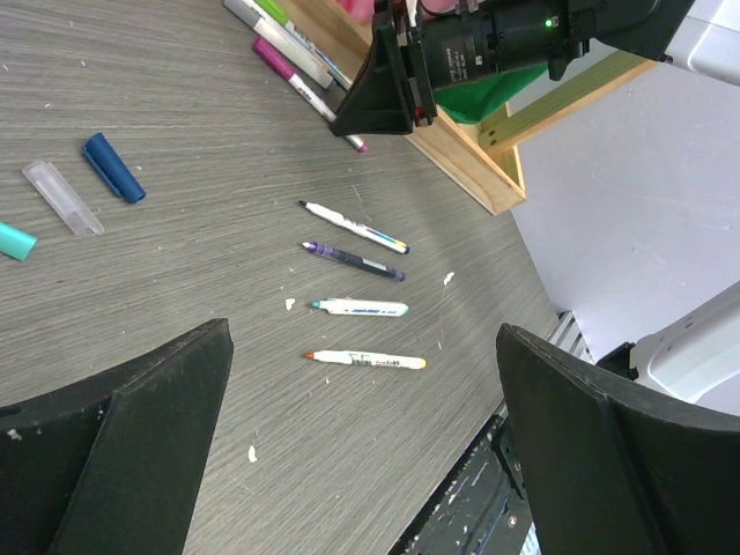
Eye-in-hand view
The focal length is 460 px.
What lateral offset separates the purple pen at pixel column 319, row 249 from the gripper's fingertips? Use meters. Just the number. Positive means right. -0.039
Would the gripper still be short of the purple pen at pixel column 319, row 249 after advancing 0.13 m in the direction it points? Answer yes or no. Yes.
